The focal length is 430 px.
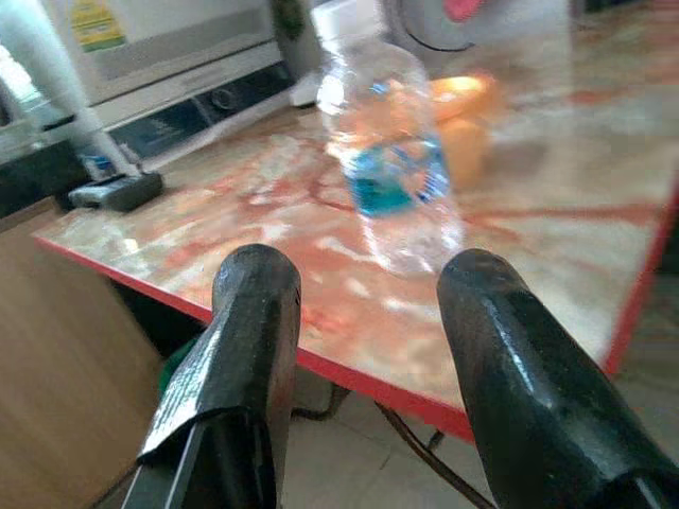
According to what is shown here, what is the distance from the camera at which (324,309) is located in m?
0.253

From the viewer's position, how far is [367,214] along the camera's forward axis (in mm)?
232

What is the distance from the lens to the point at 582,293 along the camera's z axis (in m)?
0.198

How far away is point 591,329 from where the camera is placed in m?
0.178

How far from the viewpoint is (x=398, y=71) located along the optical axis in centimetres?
20.2

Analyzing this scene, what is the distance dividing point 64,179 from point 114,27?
0.354 m

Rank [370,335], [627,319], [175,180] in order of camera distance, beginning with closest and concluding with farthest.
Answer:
[627,319], [370,335], [175,180]

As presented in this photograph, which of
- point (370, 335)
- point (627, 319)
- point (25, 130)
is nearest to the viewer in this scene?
point (627, 319)

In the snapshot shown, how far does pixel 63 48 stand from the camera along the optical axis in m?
0.841

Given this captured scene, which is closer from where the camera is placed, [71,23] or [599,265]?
[599,265]

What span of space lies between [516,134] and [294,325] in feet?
1.197

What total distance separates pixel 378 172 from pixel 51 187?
1009 millimetres

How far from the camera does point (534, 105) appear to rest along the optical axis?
44.8cm

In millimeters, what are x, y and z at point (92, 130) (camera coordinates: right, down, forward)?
(-561, -270, 962)

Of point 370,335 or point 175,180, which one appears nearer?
point 370,335

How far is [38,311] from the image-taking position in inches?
37.64

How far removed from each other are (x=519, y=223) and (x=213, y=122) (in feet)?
3.200

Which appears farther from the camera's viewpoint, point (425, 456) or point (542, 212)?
point (425, 456)

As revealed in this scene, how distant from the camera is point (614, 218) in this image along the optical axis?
9.38 inches

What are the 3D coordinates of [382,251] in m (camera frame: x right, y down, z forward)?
(0.023, 0.000, 0.245)

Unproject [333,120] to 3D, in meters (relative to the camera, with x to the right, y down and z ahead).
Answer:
(-0.004, -0.065, 0.214)

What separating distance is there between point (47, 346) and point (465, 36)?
1.199m

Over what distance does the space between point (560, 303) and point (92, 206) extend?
755 millimetres
